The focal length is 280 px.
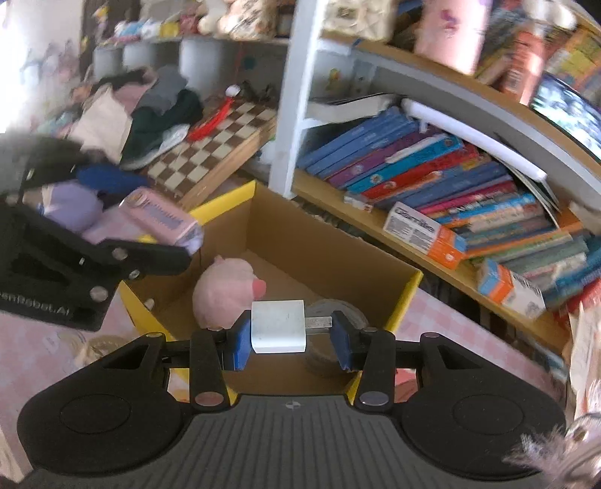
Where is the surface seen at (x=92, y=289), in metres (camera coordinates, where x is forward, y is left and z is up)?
(0.082, 0.071, -0.014)

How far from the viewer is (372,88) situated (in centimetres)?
56.5

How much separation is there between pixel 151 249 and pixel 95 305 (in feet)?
0.159

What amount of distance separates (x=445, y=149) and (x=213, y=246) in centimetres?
38.2

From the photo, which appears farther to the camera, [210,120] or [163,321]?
[210,120]

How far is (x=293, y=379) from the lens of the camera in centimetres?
28.6

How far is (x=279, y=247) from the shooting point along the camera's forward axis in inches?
15.00

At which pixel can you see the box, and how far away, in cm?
(407, 296), 24.9 cm

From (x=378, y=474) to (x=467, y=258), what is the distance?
0.479m

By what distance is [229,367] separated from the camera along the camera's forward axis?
0.092 meters

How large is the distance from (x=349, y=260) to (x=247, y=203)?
0.497ft

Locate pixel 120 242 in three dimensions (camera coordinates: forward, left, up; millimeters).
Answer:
(112, 78, 4)

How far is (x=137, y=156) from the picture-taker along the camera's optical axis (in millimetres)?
470

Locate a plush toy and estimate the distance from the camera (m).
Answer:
(225, 292), 0.267 m

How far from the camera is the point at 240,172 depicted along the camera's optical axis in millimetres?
620

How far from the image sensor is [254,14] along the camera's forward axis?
14.23 inches

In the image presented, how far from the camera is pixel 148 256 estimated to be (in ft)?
0.403

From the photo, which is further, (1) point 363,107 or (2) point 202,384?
(1) point 363,107

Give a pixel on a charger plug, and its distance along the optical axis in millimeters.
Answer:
(278,325), 127 millimeters

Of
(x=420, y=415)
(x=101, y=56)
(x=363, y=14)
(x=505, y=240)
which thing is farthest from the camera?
(x=101, y=56)
